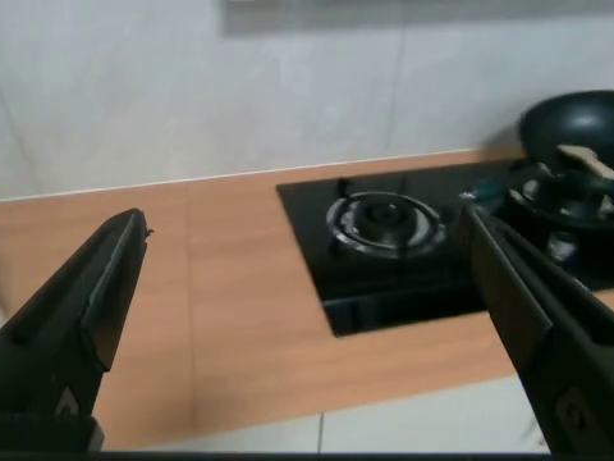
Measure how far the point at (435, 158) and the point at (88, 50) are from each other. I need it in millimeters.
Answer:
Straight line: 778 mm.
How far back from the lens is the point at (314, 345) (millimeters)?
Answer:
Approximately 570 mm.
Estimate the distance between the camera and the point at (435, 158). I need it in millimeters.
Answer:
Depth: 1036 mm.
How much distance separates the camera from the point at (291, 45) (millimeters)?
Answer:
825 mm or so.
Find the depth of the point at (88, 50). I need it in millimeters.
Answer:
About 731 mm from the camera.
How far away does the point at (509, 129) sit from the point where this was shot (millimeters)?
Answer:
It's roughly 1067 mm from the lens.
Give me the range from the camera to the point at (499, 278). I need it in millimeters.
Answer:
I'd estimate 105 mm.
